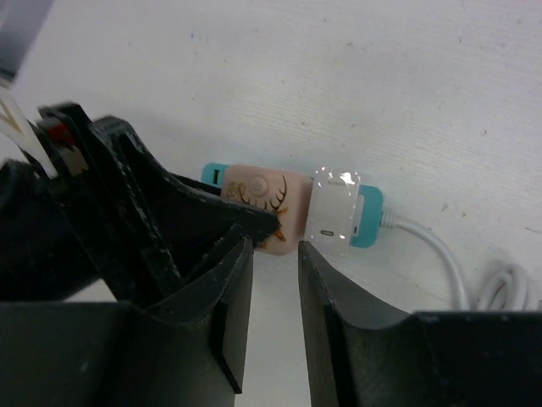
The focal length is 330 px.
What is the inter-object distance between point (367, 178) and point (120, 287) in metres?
0.21

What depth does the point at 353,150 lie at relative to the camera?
0.942ft

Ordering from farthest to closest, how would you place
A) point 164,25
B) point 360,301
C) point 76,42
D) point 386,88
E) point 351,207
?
point 76,42 > point 164,25 > point 386,88 > point 351,207 > point 360,301

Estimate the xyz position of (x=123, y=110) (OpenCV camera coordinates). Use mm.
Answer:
(-168, -107, 360)

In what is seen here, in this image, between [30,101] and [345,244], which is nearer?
[345,244]

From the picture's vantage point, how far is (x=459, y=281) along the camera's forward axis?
0.26 m

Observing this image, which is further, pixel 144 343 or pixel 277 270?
pixel 277 270

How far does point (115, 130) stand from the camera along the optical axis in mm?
120

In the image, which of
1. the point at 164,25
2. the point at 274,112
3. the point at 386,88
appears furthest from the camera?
the point at 164,25

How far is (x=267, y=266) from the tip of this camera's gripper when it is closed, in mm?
169

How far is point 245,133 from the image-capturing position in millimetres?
317

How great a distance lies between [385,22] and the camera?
27.6cm

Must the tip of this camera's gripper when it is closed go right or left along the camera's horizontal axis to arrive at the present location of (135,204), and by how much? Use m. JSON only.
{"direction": "left", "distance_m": 0.054}

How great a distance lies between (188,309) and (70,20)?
1.460ft

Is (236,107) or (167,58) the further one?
(167,58)

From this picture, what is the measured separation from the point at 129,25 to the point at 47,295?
32.5 cm

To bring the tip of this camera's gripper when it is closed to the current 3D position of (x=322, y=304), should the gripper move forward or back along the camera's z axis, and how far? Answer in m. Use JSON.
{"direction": "back", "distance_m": 0.072}

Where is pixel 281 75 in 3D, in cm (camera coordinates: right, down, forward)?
(0.3, -12.2, 30.5)

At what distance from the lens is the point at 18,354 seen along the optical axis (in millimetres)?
31

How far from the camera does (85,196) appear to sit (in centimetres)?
12.5

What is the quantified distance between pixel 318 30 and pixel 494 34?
0.14 m

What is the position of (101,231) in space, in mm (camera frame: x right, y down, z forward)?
(-70, 9, 132)

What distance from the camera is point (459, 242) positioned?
264 mm

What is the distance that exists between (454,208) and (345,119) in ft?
0.38

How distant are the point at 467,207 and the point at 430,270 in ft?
0.19

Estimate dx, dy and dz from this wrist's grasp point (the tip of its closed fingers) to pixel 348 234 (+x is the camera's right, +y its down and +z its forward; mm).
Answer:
(45, -2, 57)

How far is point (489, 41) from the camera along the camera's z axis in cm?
25.4
